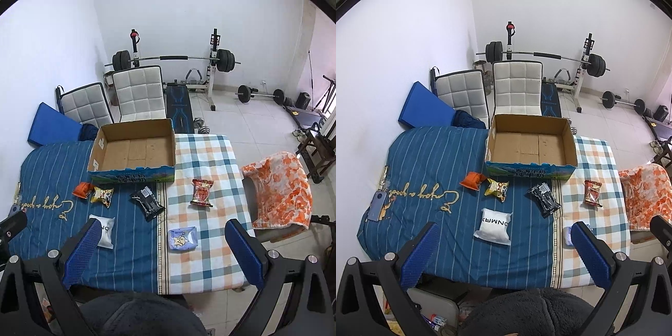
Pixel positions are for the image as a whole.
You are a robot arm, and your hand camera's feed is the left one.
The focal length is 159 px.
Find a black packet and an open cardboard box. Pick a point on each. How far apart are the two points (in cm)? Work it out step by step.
Black packet: at (149, 203), depth: about 67.2 cm
Open cardboard box: at (135, 152), depth: about 81.1 cm
Difference across the image: about 25.0 cm
Depth difference = 81.1 - 67.2 = 13.9 cm
Distance = sqrt(difference across the image^2 + depth difference^2) = sqrt(25.0^2 + 13.9^2) = 28.6 cm
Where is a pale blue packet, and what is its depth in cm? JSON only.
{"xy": [183, 238], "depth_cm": 59.5}
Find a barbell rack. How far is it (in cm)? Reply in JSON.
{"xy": [174, 58], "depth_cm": 167.4}
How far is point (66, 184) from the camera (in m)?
0.725
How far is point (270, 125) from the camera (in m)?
1.962
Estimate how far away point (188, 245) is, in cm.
57.9
